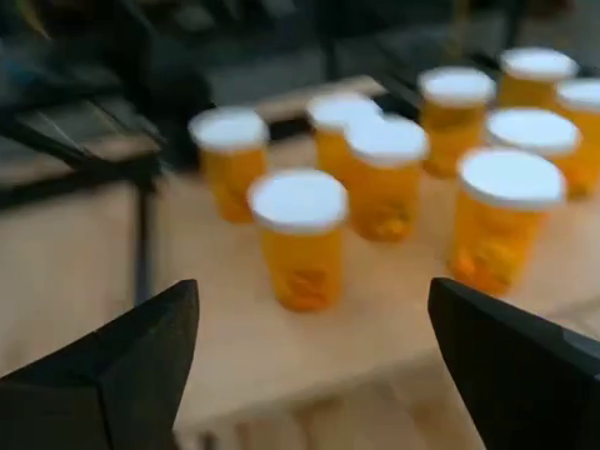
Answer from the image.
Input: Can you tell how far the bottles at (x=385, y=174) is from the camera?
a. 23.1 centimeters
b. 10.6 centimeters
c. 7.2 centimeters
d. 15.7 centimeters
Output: a.
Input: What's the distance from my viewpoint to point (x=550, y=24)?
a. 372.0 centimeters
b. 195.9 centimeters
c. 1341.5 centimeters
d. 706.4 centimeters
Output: a.
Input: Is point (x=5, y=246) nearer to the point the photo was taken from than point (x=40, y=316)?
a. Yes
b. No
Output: b.
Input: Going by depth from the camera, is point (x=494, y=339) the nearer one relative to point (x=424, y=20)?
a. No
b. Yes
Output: b.
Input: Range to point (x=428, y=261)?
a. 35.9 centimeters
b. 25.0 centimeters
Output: b.
